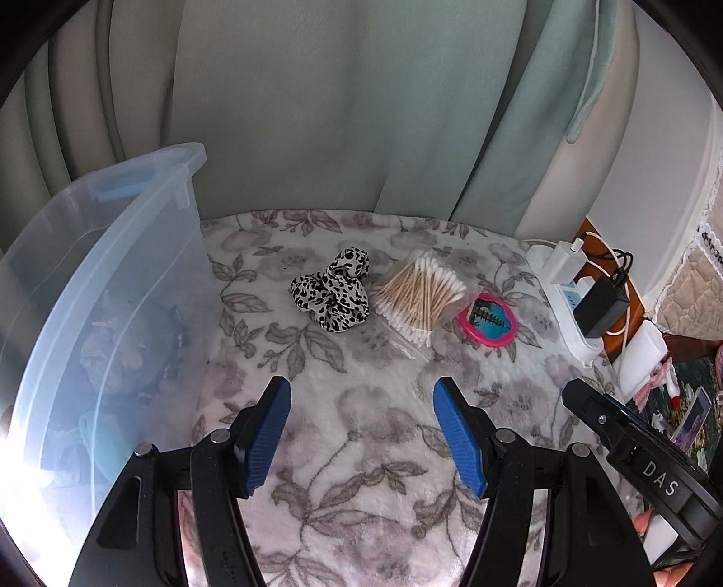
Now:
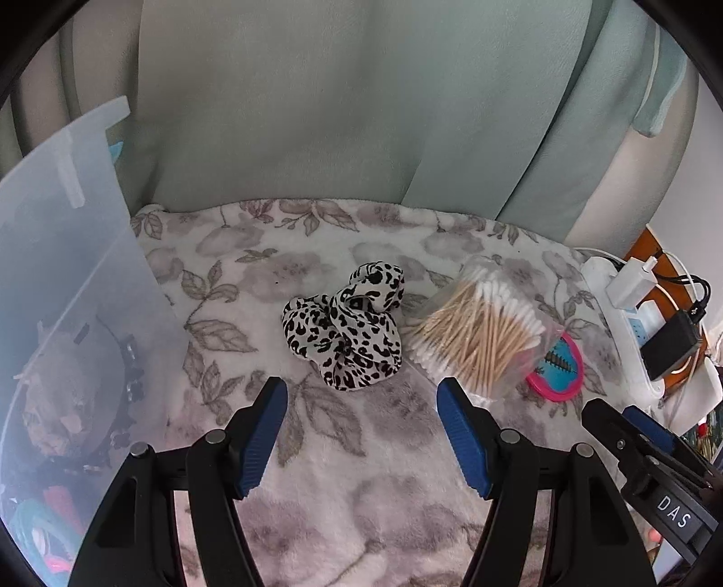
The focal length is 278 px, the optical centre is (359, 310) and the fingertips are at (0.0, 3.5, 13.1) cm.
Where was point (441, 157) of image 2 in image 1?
[400, 176]
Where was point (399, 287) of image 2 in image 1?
[365, 263]
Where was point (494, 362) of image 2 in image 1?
[430, 310]
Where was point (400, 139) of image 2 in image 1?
[372, 160]
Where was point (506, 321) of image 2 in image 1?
[436, 282]
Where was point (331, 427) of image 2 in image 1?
[323, 354]
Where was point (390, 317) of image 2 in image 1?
[360, 280]
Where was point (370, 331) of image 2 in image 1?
[347, 289]
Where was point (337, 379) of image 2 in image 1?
[327, 324]
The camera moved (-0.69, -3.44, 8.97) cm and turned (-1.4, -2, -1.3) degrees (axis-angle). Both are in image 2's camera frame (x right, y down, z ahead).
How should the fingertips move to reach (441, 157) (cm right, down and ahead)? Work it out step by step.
Same point in image 1: (400, 176)
Lens distortion: too large to triangulate
Estimated depth ≈ 20.4 cm
Right of the camera ≈ 7.0 cm
Down from the camera ≈ -13.1 cm
From the fingertips = (right, down, depth) − fingertips = (7.0, -13.1, 20.4) − (0.0, 3.5, 13.1) = (7.0, -16.6, 7.3) cm
If I closed now, would that point be between the fingertips? no
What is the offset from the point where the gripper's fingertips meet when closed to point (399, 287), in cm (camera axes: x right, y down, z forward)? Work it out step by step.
Same point in image 1: (365, 263)
Lens distortion: small
Corrected for the turn = (365, 263) rotated by (1.4, 2, 1.3) degrees = (376, 256)
Parallax in y = 256 − 287 = -31 px
Pixels from centre = 256 − 310 = -54 px
Depth = (focal length × move down − pixels from centre × move ahead) / parallax = (278 × (-3.44) − (-54) × 8.97) / (-31) = (-956.32 − (-484.38)) / (-31) = -471.94 / (-31) = 15.2 cm
Right of the camera = (x − centre x) × depth / focal length = (399 − 359) × 15.2 / 278 = 2.2 cm
Down from the camera = (y − centre y) × depth / focal length = (287 − 310) × 15.2 / 278 = -1.3 cm
From the fingertips = (right, down, depth) − fingertips = (2.2, -1.3, 15.2) − (0.0, 3.5, 13.1) = (2.2, -4.8, 2.1) cm
If I closed now, would that point be between the fingertips? no
